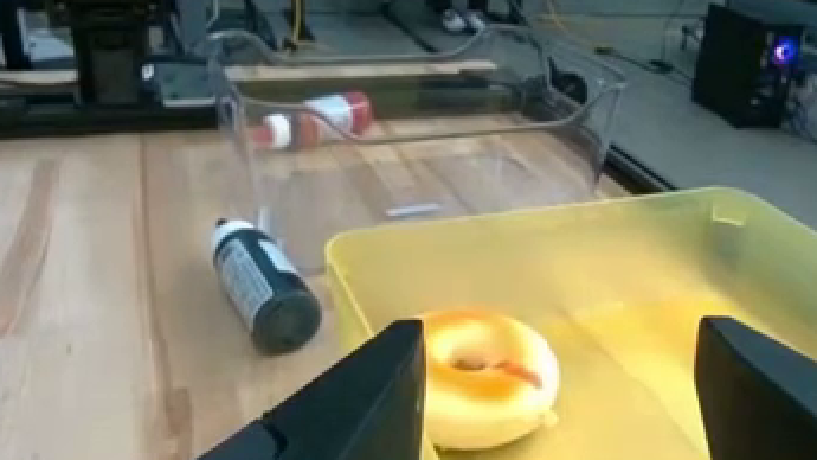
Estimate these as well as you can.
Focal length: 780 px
Suppose a coordinate system puts the small dark bottle near (x=264, y=285) at a higher x than the donut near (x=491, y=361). Toward which image side, left or right, does x increase? left
In 'from the camera, the small dark bottle near (x=264, y=285) is on the ___ of the donut', which option is incorrect, right or left? right
If the photo is revealed on screen with a downward wipe, which of the donut or the small dark bottle near (x=264, y=285) shows up first? the small dark bottle
